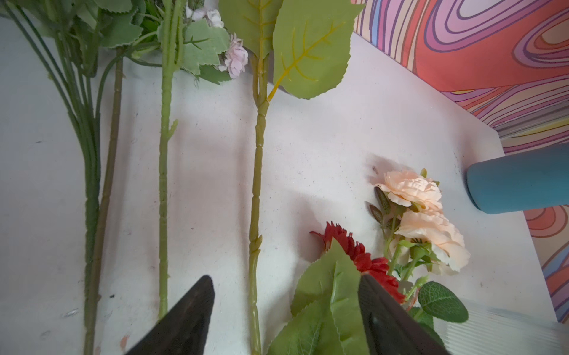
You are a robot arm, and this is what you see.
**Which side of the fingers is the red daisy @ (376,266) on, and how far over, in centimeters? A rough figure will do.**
About 7 cm to the right.

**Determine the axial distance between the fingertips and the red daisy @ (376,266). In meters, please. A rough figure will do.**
Roughly 0.04 m.

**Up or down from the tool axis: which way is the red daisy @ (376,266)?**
It's down in the gripper's frame.

